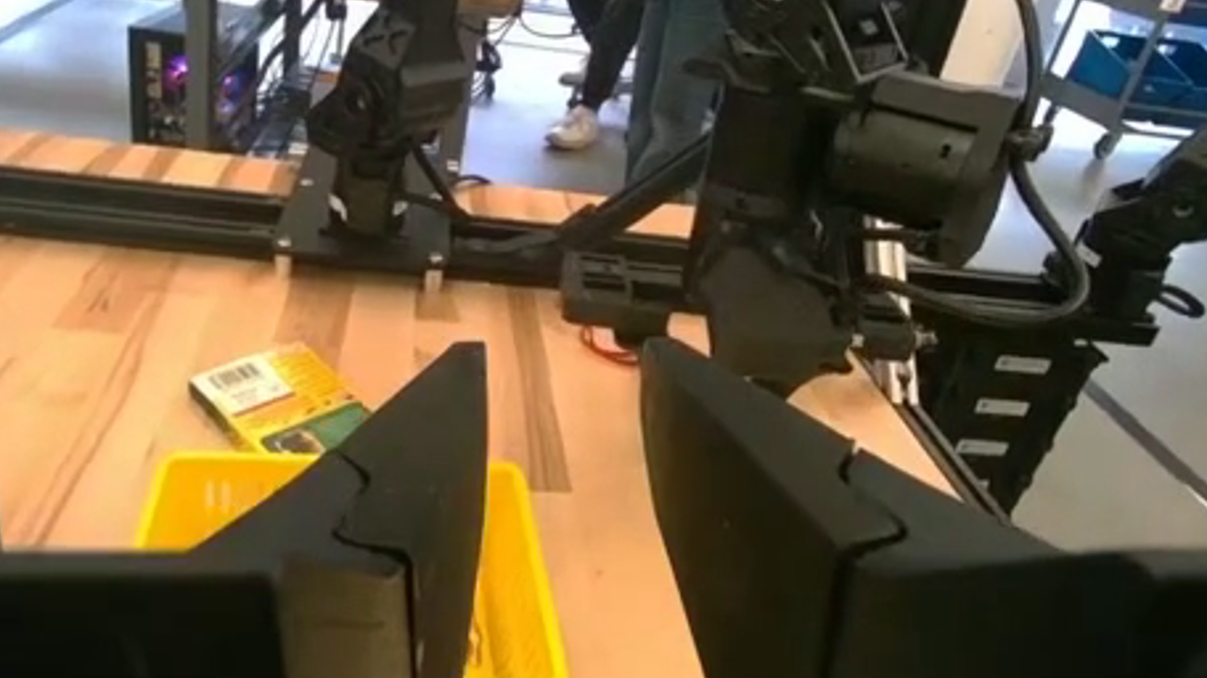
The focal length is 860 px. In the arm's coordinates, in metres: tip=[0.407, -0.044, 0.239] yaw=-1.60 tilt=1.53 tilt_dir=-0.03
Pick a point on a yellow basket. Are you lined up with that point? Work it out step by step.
Yellow basket: at (210, 483)
Spot straight below the gripper: below the image
Error right in the image ≈ -0.107 m
Error up in the image ≈ 0.197 m
Image right, in the arm's axes = (cos(yaw), sin(yaw)) = (cos(-1.60), sin(-1.60)) = (-0.029, -1.000)
Image up, in the arm's axes = (-sin(yaw), cos(yaw)) = (1.000, -0.029)
Move = error right × image right + error up × image up = -0.107 × (-0.029, -1.000) + 0.197 × (1.000, -0.029) = (0.200, 0.101) m
New position = tip + move = (0.407, -0.044) + (0.200, 0.101) = (0.607, 0.057) m
Distance to move = √(0.200² + 0.101²) = 0.224 m
Lined up (within 0.02 m)? 0.224 ≥ 0.02, so no
